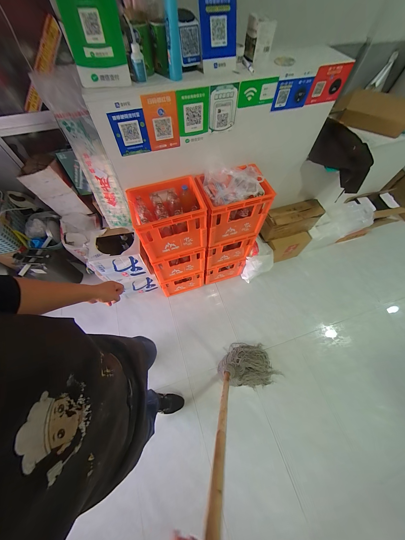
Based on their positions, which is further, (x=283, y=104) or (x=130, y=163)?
(x=130, y=163)

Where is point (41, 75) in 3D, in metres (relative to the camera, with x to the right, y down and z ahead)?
(-0.708, -0.859, 0.838)

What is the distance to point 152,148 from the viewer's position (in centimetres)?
75.1

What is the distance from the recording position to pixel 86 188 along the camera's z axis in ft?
4.21

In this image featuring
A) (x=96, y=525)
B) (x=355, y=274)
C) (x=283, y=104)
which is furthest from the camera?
(x=355, y=274)

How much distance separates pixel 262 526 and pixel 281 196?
1960 millimetres

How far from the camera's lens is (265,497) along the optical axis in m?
1.11

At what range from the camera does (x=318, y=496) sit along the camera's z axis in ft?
3.43

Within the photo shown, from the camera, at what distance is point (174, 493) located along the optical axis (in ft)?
3.25

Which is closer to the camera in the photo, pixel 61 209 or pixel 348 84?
pixel 61 209

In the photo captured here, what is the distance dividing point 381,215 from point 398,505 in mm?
1804

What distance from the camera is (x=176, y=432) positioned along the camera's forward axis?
45.26 inches

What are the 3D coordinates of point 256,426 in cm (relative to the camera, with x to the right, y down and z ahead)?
(33.6, 96.0, 119.0)

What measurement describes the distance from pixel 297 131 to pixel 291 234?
0.74 metres

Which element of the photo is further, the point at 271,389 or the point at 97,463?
the point at 271,389

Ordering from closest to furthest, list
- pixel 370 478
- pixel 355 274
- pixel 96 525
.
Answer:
pixel 96 525
pixel 370 478
pixel 355 274

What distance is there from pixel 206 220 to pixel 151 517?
1.45m

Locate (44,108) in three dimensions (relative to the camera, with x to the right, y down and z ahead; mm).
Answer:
(-866, -888, 1048)

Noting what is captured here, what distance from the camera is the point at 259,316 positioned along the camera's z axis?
1457mm

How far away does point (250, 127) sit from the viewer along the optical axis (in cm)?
81.0

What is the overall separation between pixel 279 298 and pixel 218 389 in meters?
0.79

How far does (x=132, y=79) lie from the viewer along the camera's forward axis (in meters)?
0.62

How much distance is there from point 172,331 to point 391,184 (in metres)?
2.56
